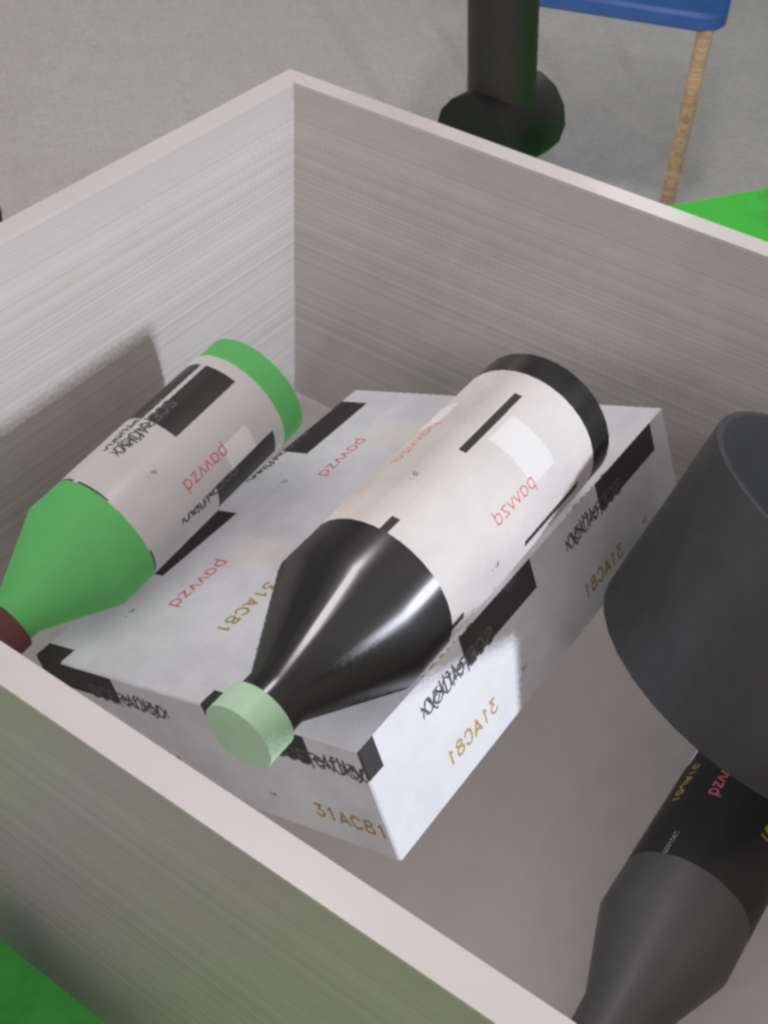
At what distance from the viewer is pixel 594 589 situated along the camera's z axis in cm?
59.9

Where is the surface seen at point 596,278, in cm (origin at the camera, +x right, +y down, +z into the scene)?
(11.0, -12.1, 64.9)

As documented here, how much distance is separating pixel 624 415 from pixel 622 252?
3.23 inches

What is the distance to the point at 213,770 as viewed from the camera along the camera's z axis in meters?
0.555

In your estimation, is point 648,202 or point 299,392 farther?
point 299,392

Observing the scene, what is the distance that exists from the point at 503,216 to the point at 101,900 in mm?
401

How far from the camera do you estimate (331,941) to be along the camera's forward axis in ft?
1.135

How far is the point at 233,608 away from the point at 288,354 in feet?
0.905

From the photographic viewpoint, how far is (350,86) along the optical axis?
282.4cm

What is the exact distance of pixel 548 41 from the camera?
3054mm

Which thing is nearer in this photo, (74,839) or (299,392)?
(74,839)

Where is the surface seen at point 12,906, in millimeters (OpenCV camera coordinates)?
(-153, 162, 514)

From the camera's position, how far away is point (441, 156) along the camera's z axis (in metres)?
0.664

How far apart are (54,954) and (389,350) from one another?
403mm

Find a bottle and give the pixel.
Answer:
(415,552)

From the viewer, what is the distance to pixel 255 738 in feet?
1.436

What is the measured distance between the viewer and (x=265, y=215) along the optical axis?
728 millimetres

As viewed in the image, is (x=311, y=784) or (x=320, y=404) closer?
(x=311, y=784)
